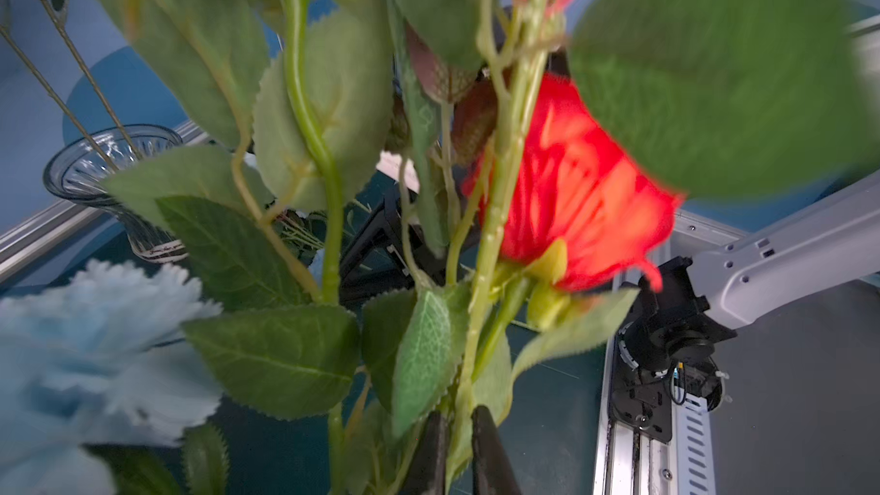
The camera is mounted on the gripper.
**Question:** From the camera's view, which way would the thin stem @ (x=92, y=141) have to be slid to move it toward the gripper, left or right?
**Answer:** right

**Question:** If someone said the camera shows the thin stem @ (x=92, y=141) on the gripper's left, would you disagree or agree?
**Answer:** agree

